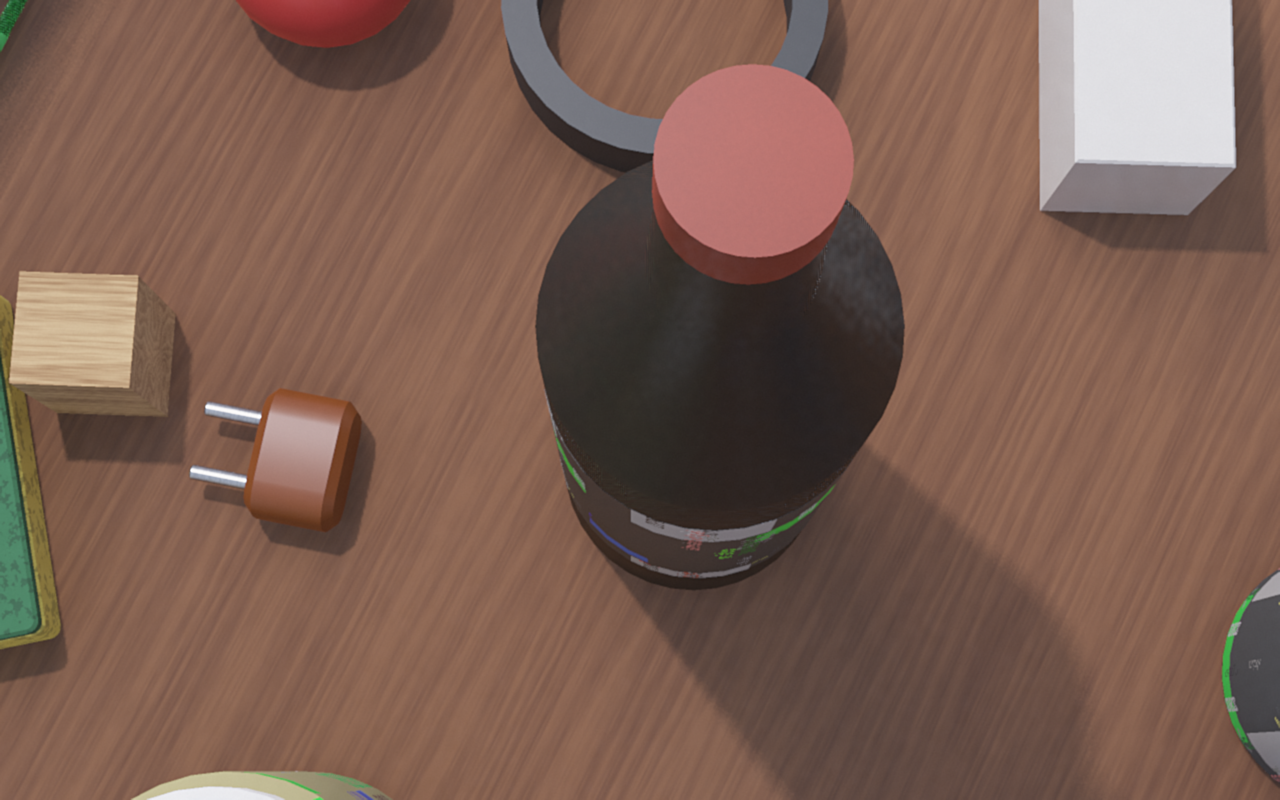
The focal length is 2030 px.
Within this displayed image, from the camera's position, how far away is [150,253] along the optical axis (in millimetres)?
610

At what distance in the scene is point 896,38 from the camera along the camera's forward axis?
2.045 feet

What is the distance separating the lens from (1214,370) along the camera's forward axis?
60.5cm

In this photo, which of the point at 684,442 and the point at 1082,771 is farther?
the point at 1082,771

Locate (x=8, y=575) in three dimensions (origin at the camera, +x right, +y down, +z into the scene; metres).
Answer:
(-0.177, 0.049, 0.566)

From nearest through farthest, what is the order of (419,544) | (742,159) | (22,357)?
(742,159)
(22,357)
(419,544)

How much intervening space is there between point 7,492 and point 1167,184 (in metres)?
0.342

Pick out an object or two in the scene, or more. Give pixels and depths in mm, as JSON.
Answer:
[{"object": "block", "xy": [92, 344], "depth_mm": 557}, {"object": "plug", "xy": [293, 458], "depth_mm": 573}]

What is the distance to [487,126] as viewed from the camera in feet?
2.026

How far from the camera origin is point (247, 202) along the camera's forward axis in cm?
61.3

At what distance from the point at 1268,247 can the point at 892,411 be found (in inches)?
4.93

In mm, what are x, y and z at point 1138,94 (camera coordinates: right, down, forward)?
(140, -86, 567)

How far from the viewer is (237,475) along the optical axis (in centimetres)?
58.3

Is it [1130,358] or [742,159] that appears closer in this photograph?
[742,159]

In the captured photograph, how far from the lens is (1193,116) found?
1.857 ft

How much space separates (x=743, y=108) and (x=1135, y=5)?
11.91 inches

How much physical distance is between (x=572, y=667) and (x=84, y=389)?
6.26 inches

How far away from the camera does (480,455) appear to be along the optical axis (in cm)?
59.9
